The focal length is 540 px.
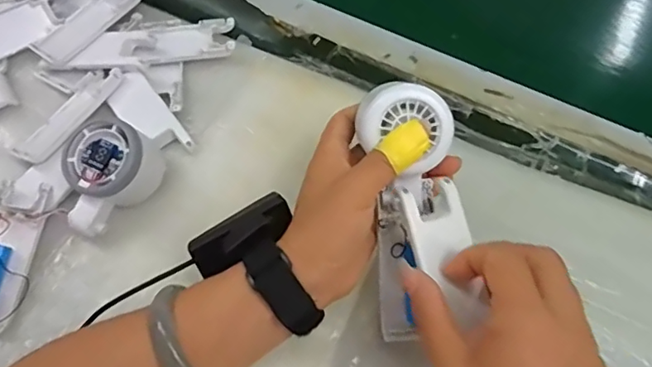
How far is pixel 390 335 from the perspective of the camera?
374mm

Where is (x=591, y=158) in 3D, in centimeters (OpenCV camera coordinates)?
(23.0, -2.4, 47.6)

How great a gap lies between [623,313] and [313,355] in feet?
0.768

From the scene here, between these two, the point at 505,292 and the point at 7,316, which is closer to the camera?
the point at 505,292

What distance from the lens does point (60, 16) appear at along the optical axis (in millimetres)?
482

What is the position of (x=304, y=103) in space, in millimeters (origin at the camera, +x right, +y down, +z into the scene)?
(-19, -73, 478)

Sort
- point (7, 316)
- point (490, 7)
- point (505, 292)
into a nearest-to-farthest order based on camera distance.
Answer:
point (505, 292) < point (7, 316) < point (490, 7)

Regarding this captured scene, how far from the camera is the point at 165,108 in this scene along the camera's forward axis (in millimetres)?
453

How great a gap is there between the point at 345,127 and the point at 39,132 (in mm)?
264

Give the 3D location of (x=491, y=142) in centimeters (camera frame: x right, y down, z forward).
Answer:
(14.7, -3.9, 48.4)

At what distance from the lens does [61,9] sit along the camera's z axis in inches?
19.09

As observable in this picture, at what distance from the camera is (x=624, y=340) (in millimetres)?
416

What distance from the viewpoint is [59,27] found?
476 mm

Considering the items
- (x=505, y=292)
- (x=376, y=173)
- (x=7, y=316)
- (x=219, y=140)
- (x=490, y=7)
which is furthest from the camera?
(x=490, y=7)

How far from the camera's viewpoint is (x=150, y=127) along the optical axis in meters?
0.439

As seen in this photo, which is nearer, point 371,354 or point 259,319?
point 259,319

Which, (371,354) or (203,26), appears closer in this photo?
(371,354)

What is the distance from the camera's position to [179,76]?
1.565 feet

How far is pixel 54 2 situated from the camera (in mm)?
484

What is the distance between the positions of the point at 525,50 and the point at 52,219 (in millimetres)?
1156

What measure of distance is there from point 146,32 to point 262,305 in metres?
0.287

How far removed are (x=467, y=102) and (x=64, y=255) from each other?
0.362m

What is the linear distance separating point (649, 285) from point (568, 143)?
0.129 m
